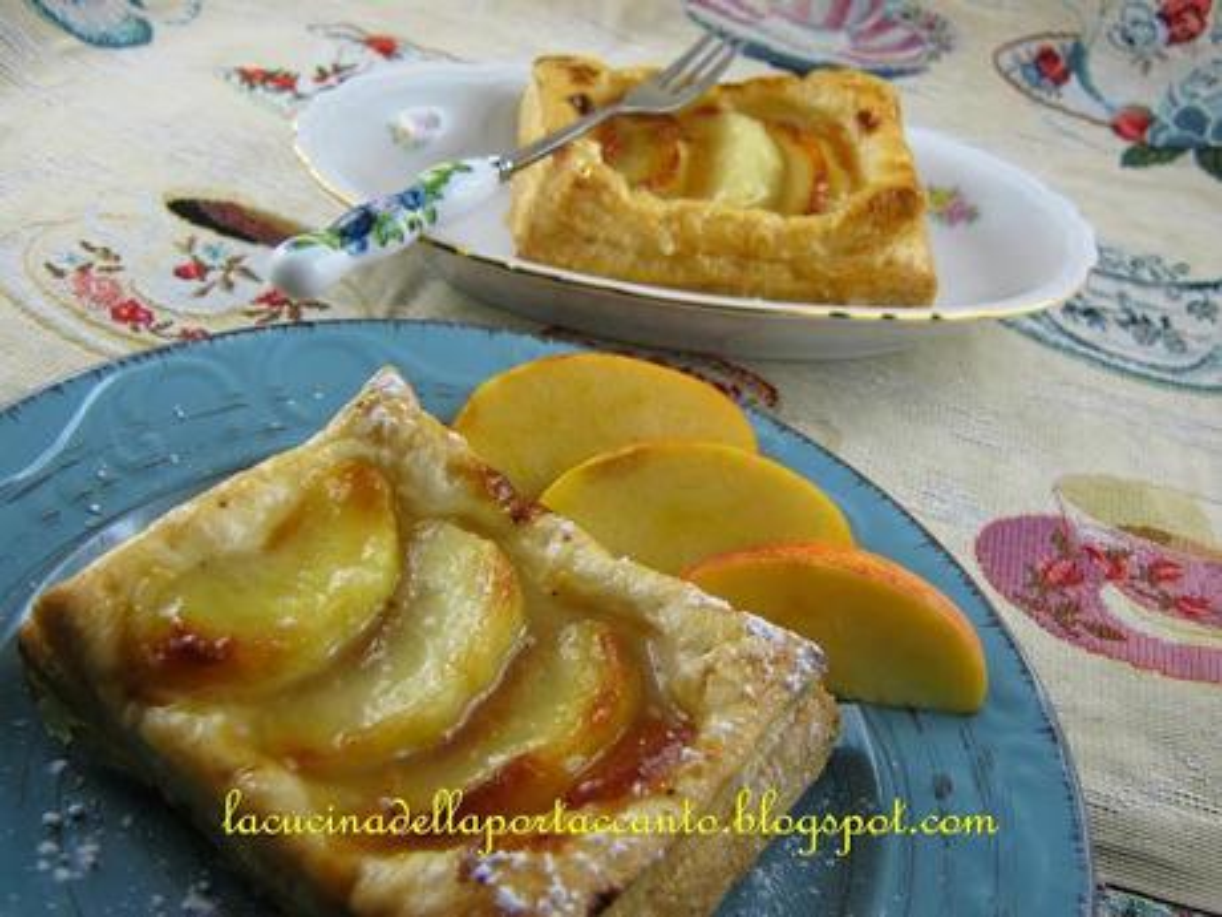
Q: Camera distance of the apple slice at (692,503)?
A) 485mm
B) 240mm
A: A) 485mm
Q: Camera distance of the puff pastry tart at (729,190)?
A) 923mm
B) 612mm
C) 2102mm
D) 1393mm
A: B) 612mm
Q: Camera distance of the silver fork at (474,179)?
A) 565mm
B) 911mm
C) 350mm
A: A) 565mm
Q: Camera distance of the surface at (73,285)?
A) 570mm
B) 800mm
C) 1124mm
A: A) 570mm
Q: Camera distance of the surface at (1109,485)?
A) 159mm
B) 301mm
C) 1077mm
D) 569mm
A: D) 569mm
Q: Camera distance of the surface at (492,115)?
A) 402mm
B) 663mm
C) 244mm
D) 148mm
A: B) 663mm
